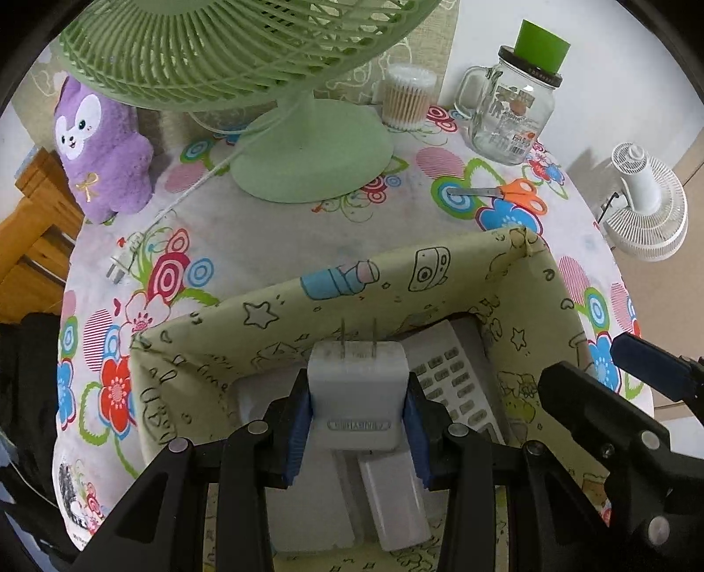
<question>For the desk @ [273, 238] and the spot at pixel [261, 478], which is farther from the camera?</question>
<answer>The desk @ [273, 238] is further away.</answer>
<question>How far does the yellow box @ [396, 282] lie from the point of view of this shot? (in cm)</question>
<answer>Depth: 9.9 centimetres.</answer>
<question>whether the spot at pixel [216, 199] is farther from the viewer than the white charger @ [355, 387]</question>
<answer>Yep</answer>
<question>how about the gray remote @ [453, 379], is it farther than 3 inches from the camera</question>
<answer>Yep</answer>
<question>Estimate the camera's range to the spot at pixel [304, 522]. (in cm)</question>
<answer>I'd say 11.3 centimetres.</answer>
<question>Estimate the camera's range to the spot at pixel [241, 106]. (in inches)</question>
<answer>The spot at pixel [241, 106] sits about 4.9 inches away.</answer>
